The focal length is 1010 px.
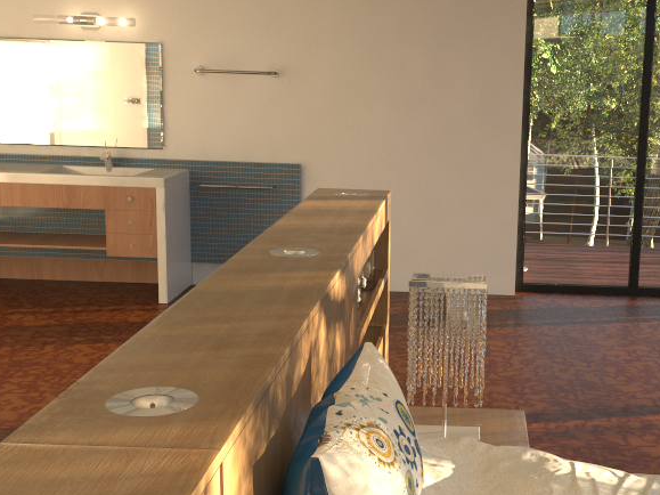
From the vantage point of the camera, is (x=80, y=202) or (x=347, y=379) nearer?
(x=347, y=379)

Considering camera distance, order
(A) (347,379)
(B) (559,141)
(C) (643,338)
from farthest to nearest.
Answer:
(B) (559,141) → (C) (643,338) → (A) (347,379)

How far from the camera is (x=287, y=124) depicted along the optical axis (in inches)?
261

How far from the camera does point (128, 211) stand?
20.7 ft

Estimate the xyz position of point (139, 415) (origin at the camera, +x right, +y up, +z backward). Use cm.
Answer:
(-28, -25, -158)

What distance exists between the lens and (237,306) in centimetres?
226

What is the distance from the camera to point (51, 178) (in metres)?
6.32

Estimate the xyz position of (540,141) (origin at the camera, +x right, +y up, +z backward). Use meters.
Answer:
(1.38, 0.69, -6.51)

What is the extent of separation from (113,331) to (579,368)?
8.37 ft

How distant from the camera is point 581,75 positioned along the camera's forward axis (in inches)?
252

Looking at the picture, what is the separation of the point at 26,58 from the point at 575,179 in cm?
360

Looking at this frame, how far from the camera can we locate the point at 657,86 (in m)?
6.34

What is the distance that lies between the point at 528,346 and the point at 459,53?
204 cm

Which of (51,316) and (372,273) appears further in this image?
(51,316)

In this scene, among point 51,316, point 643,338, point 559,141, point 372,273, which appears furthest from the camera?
point 559,141

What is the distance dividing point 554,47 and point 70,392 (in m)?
5.27

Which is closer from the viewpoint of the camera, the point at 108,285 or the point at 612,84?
the point at 612,84

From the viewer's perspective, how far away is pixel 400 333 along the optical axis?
5.68 meters

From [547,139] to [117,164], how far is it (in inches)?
110

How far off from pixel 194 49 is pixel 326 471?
527 cm

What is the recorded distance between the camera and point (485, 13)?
6.31 metres

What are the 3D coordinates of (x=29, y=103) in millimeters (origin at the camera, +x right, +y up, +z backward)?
(-1898, 921, -6810)

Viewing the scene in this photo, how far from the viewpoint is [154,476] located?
1357 mm
